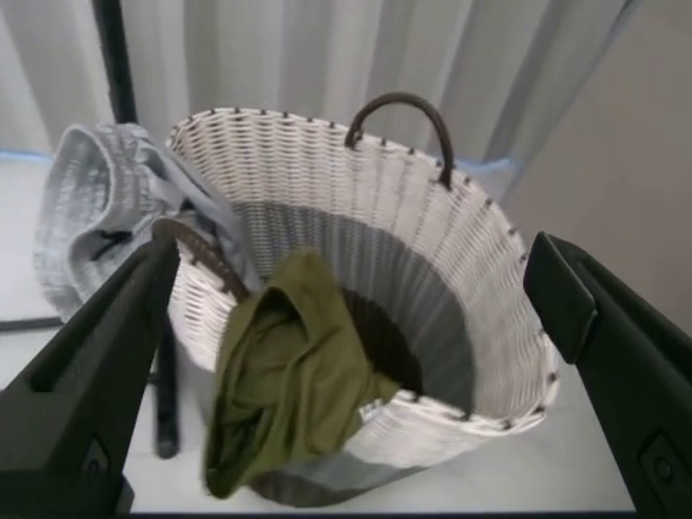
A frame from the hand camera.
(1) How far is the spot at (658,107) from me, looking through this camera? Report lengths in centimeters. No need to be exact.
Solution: 92
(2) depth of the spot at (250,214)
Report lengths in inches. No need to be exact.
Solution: 28
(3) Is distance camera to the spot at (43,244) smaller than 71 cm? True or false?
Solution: true
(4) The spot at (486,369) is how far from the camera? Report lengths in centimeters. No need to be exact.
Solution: 53
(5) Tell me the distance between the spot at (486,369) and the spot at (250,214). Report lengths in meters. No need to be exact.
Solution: 0.41
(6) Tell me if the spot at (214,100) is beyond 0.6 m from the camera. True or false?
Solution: true
